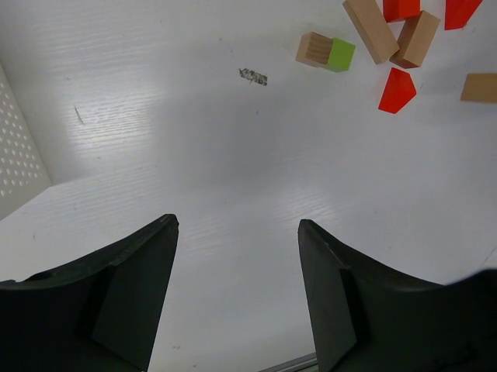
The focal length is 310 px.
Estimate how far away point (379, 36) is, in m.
0.318
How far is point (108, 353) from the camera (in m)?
0.081
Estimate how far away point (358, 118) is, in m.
0.352
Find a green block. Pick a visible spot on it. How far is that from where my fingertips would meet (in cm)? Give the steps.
Where the fingertips would meet: at (236, 222), depth ≈ 14.9 cm
Green block: at (339, 55), depth ≈ 30.2 cm
Ahead = object depth - fingertip depth = 30.2 - 14.9 = 15.3 cm
Right of the fingertips ≈ 9.7 cm
Down from the fingertips ≈ -15.0 cm
Straight-line distance = √(ahead² + right² + down²) = √(15.3² + 9.7² + (-15.0)²) = 23.5 cm
